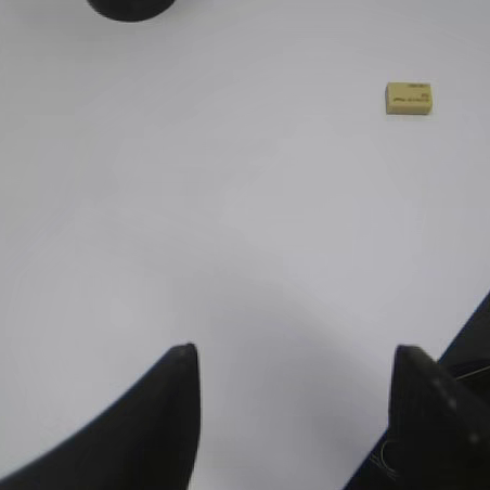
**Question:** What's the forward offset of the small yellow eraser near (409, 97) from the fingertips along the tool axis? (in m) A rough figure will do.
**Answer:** 0.30

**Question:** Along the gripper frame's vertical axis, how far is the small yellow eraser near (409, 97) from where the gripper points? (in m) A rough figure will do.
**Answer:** up 0.04

